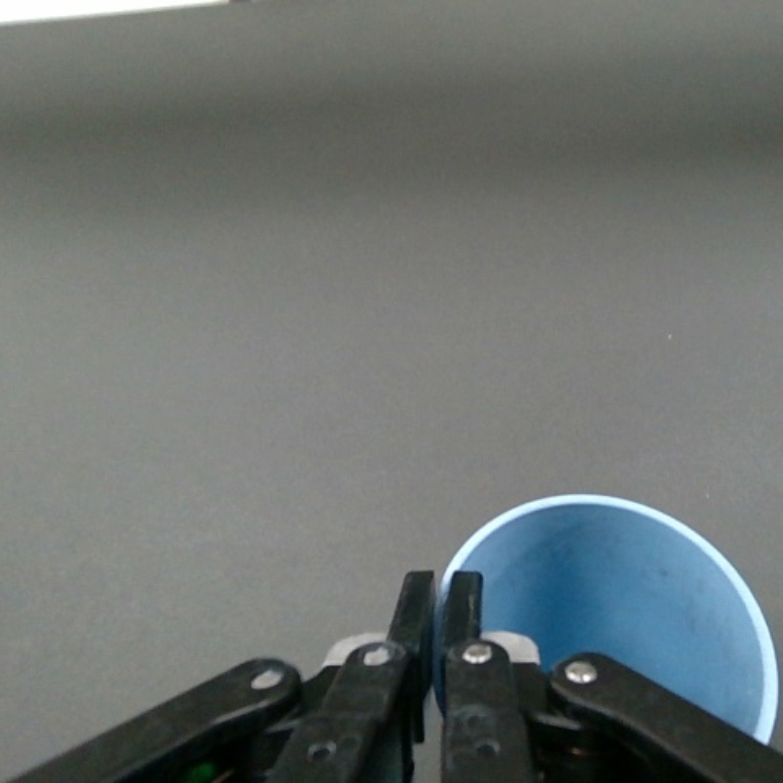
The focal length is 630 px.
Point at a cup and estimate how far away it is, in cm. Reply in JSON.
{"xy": [643, 620], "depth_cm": 18.0}
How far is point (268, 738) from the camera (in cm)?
10.6
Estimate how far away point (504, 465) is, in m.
0.309
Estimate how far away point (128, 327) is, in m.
0.346
